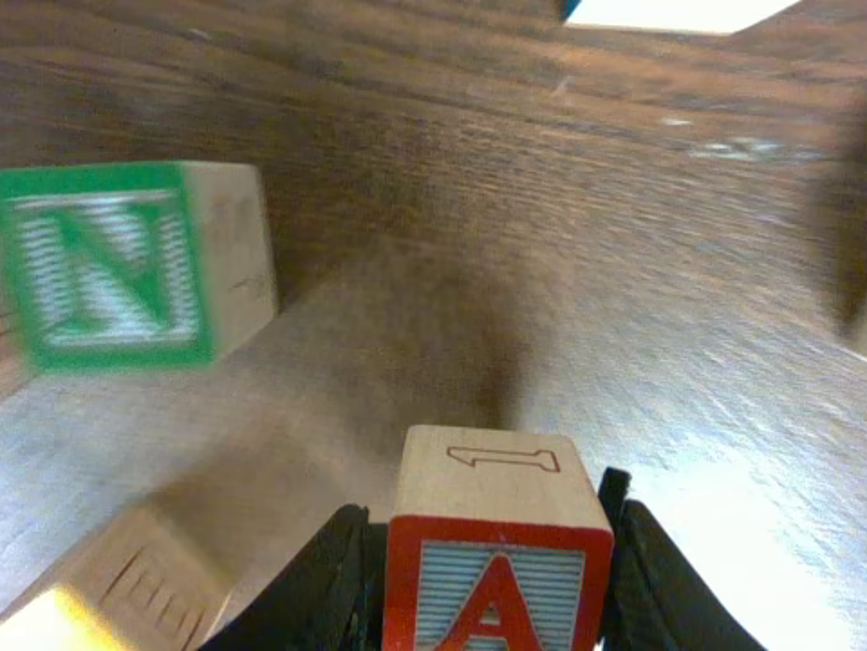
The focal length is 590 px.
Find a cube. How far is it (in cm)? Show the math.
Location: (501, 532)
Edge pixels: (388, 536), (612, 549)
Apparent size = √((612 - 388)² + (549 - 536)²) = 224 px
Physical size ≈ 2.8 cm
Distance from the camera = focal length × physical size / apparent size = 590 × 2.8 / 224 = 7.4 cm
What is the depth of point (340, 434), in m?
0.123
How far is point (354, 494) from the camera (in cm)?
12.6
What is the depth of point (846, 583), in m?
0.131
